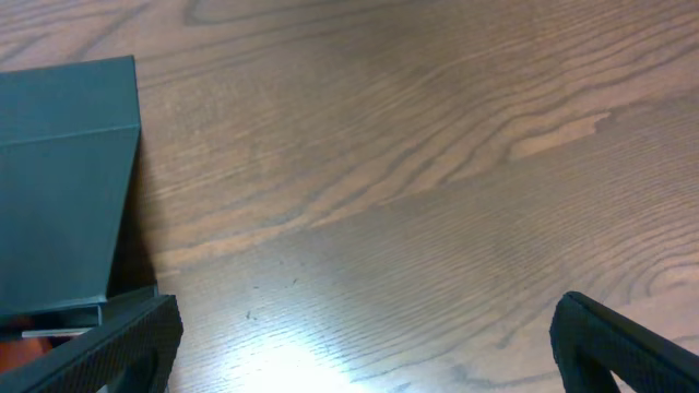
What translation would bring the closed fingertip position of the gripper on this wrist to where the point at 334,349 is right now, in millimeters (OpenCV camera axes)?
(-12, 123, 266)

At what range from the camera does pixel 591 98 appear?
0.379 m

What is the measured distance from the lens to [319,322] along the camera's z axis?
1.189 feet

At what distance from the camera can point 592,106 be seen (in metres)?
0.378

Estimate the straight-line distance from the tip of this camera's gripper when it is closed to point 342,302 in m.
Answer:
0.280

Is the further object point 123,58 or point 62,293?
point 123,58

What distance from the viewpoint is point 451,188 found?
372 millimetres

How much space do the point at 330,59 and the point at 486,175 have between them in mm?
207

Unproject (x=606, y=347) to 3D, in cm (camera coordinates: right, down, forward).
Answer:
(5.2, 3.0, 6.9)

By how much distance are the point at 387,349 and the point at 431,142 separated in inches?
8.65

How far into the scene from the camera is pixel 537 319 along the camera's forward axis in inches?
14.31

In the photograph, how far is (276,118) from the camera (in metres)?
0.375

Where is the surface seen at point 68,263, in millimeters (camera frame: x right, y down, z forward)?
(-236, 58, 298)

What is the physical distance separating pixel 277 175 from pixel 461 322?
243 mm

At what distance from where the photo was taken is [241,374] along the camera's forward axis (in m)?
0.359

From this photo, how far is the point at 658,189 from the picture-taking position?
37.3cm

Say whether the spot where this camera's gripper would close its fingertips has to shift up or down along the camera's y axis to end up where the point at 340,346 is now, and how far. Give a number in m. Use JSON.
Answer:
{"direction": "down", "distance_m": 0.120}

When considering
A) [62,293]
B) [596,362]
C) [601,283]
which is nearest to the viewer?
[596,362]

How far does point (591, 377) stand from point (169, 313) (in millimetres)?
93

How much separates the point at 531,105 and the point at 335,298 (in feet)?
0.956

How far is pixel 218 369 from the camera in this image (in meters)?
0.359

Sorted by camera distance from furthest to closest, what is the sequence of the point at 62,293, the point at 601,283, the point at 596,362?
1. the point at 601,283
2. the point at 62,293
3. the point at 596,362

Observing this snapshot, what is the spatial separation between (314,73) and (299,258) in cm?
19.6

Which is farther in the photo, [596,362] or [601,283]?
[601,283]

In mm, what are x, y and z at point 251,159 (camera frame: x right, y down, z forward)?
(-99, -37, 373)

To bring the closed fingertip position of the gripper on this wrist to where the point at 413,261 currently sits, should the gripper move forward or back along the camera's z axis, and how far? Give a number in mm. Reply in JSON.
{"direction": "forward", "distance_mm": 272}

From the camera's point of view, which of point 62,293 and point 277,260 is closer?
point 62,293
